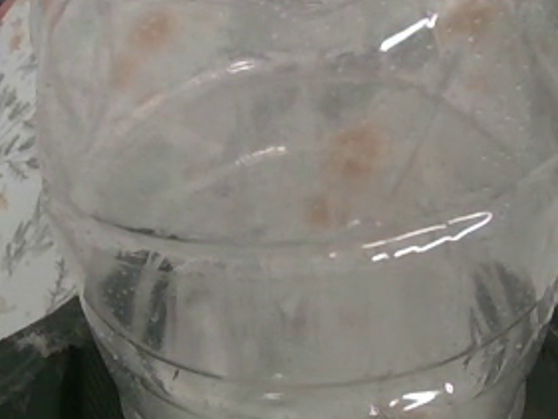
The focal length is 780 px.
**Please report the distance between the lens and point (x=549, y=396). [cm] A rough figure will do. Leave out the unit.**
10

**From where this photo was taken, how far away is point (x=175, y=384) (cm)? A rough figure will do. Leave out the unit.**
11

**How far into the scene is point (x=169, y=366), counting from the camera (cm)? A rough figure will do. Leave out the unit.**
11

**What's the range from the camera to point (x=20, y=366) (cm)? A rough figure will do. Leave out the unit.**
9

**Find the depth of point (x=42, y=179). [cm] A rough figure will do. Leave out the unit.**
54

